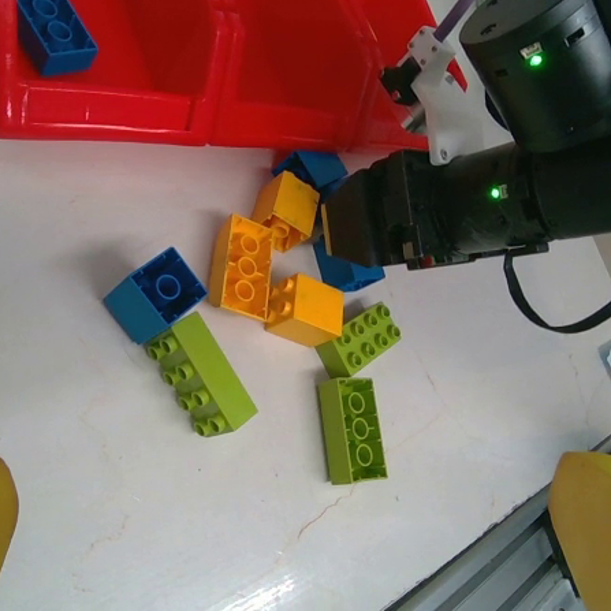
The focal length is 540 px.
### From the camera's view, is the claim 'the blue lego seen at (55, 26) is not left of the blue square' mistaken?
yes

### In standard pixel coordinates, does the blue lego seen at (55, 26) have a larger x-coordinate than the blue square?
no

